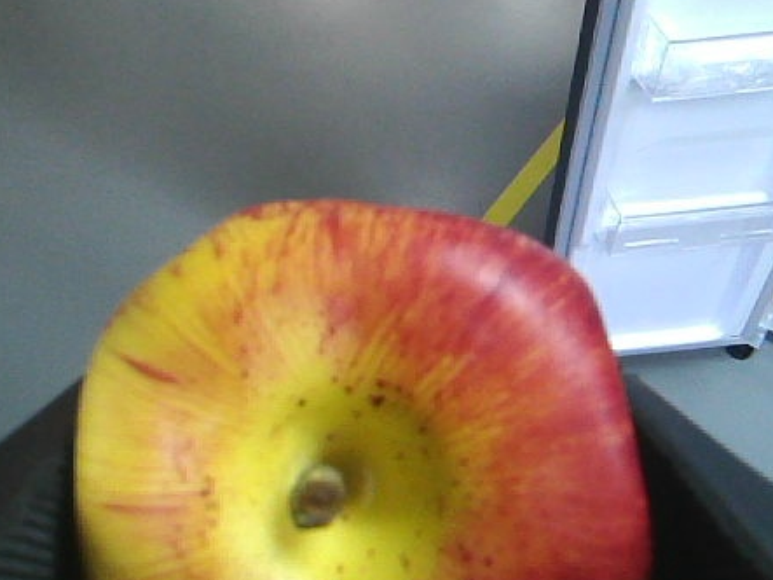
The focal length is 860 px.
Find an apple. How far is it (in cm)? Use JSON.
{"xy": [358, 439], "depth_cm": 9.6}
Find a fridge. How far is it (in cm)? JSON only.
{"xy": [742, 198], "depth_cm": 119.9}
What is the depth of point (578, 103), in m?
1.07
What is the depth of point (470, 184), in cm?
184.9
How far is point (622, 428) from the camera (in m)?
0.09
